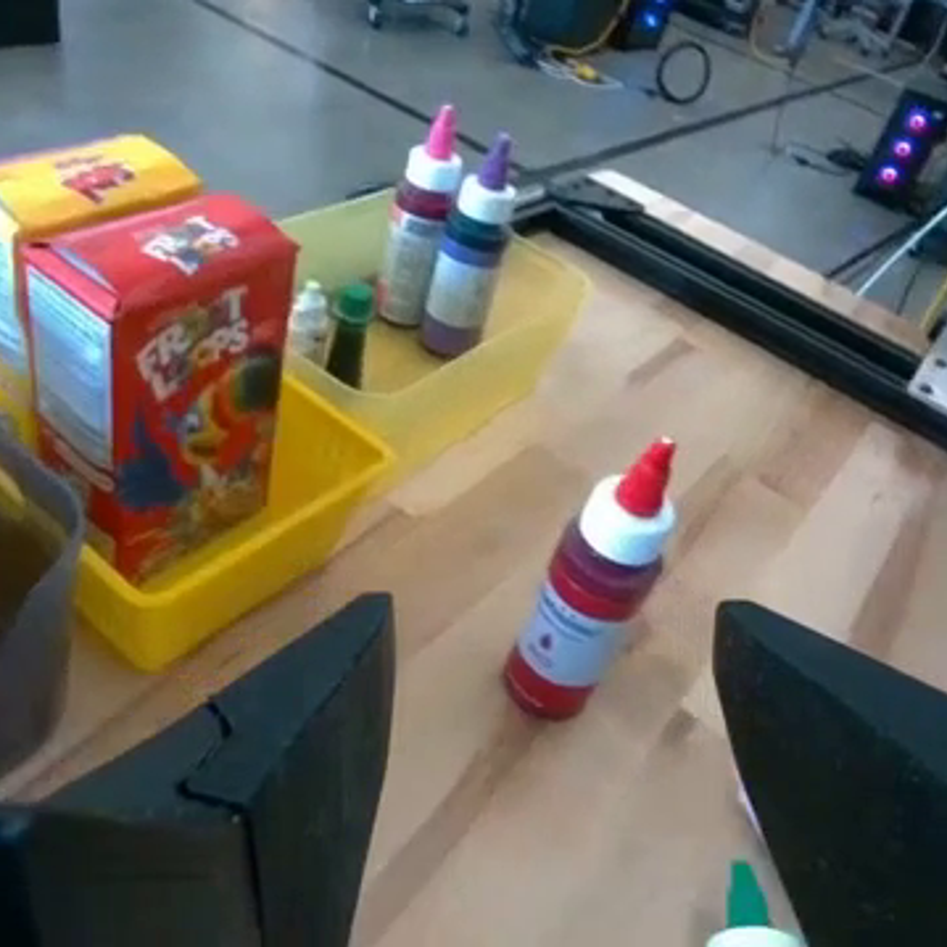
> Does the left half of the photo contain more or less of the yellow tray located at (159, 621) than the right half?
More.
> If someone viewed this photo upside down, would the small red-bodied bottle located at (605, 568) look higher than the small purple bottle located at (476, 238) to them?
Yes.
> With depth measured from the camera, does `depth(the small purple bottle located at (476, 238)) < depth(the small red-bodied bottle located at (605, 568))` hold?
No.
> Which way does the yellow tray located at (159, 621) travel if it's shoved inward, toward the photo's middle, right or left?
Right.
